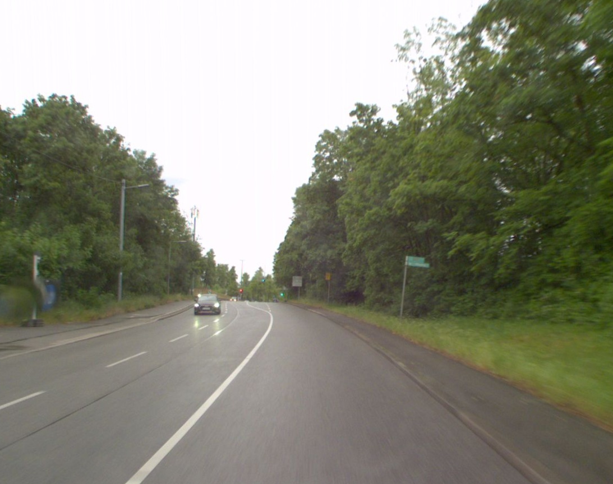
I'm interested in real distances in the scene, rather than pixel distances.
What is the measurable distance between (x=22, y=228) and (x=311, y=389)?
28460 millimetres

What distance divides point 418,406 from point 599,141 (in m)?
4.45

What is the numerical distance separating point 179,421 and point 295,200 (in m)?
68.6

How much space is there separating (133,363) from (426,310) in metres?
17.1

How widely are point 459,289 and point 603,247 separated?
25.5ft

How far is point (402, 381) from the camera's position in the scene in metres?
9.12

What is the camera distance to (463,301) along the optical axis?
2256 centimetres

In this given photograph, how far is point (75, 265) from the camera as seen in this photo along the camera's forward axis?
29.5m

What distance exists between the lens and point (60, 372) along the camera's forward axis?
10.8 metres

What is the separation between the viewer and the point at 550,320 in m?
16.0

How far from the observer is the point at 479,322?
59.7 feet

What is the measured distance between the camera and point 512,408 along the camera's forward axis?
6541 mm

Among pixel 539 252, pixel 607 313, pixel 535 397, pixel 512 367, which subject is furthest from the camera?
pixel 539 252

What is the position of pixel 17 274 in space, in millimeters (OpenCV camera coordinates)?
(-13462, 1563, 25596)

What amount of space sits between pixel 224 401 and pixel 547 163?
18.0 meters

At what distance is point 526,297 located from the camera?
18134 mm

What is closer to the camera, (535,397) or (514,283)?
(535,397)

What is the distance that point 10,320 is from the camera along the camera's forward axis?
23.3 meters

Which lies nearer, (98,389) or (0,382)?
(98,389)

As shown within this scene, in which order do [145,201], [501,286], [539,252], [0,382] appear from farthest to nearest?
[145,201] > [501,286] > [539,252] > [0,382]

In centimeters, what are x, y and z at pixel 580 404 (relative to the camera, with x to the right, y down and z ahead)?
(327, 193, 629)

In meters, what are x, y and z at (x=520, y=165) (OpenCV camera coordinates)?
(9.42, -3.24, 24.06)
